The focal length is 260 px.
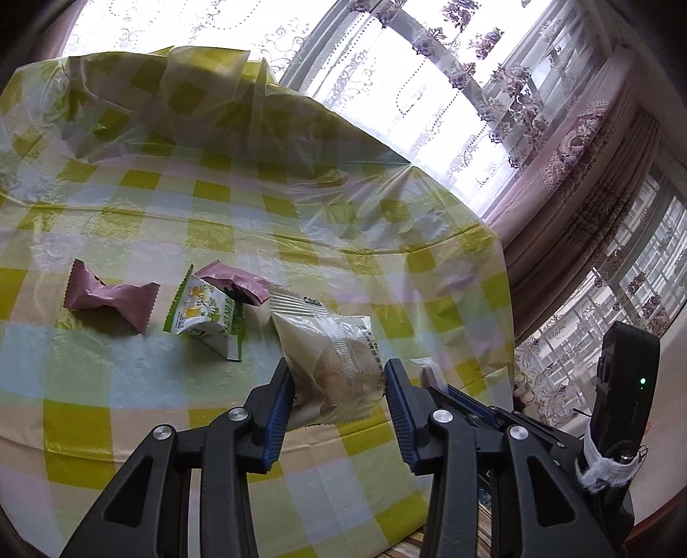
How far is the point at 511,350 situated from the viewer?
0.357 m

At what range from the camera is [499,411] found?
0.503 ft

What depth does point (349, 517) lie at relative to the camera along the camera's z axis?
0.143 m

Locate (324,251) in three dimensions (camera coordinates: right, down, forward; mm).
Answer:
(-20, -63, 370)

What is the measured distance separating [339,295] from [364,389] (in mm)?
218

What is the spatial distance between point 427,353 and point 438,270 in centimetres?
16.7

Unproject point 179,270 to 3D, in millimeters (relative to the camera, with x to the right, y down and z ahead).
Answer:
(-148, -24, 215)

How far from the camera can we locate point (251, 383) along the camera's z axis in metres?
0.186

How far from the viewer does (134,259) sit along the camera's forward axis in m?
0.191

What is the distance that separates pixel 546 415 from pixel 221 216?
2.021m

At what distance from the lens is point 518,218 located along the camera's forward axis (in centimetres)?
85.7

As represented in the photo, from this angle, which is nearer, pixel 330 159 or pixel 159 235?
pixel 159 235

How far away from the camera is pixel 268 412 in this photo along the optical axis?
0.255 ft

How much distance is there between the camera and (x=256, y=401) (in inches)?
3.33

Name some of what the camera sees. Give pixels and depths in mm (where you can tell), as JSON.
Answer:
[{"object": "checked tablecloth", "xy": [129, 378], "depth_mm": 131}, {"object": "green-and-white snack pack", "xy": [202, 316], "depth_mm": 164}, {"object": "pink wrapper", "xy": [107, 298]}, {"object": "clear-wrapped bread bun packet", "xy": [331, 356]}]

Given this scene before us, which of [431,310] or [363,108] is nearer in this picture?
[431,310]

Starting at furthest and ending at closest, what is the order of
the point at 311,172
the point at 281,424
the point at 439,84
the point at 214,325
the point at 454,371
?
the point at 439,84 → the point at 311,172 → the point at 454,371 → the point at 214,325 → the point at 281,424

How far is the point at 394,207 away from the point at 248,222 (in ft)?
0.953
